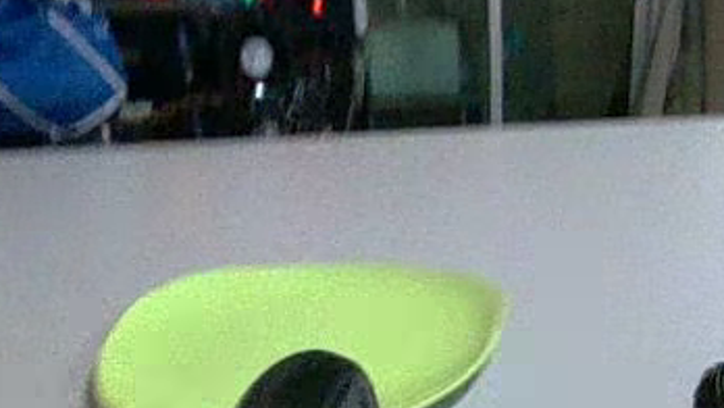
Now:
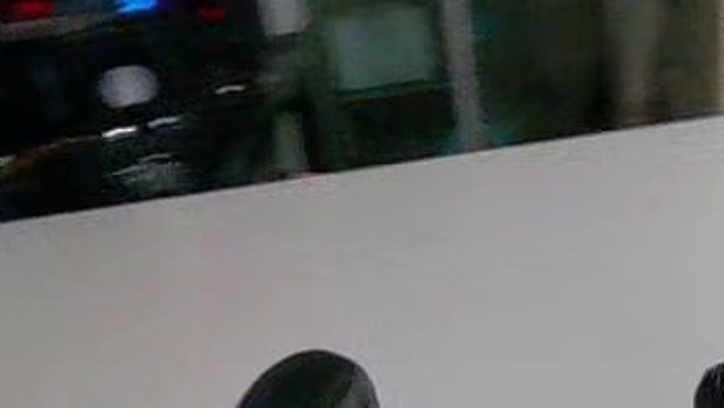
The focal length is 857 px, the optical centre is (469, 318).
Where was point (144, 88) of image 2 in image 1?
[266, 61]
